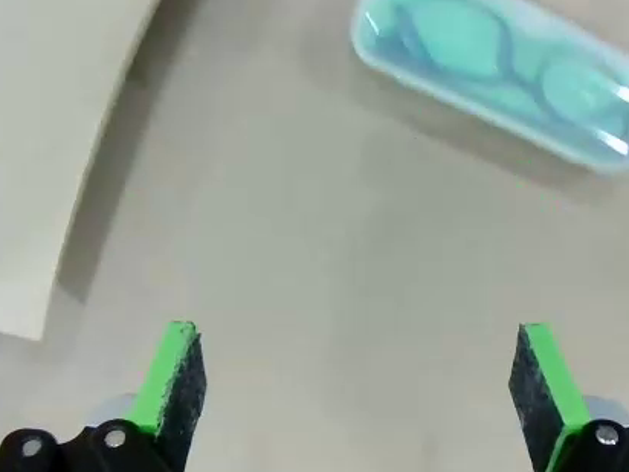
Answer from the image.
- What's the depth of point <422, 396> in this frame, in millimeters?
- Looks like 297 mm.
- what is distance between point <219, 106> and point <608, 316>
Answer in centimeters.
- Estimated: 24.5 cm.
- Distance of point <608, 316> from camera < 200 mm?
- nope
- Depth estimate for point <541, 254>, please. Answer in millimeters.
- I'd say 280 mm.
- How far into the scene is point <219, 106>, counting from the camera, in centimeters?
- I'd estimate 27.1 cm.
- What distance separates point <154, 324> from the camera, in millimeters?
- I'd say 295 mm.
